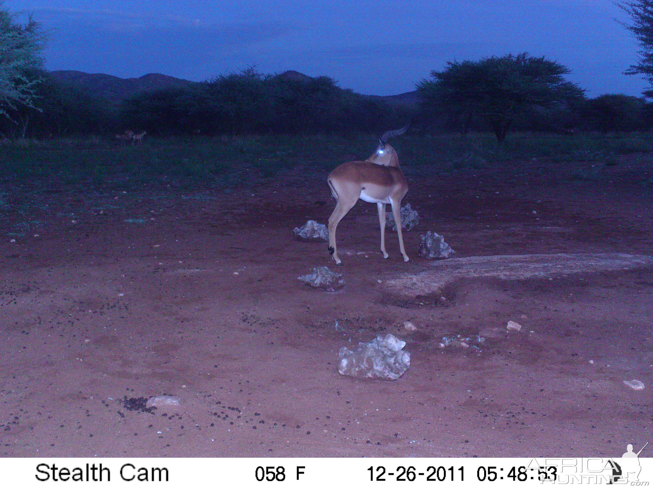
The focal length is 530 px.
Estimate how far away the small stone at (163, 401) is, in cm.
351.4
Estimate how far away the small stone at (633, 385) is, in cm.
384.2
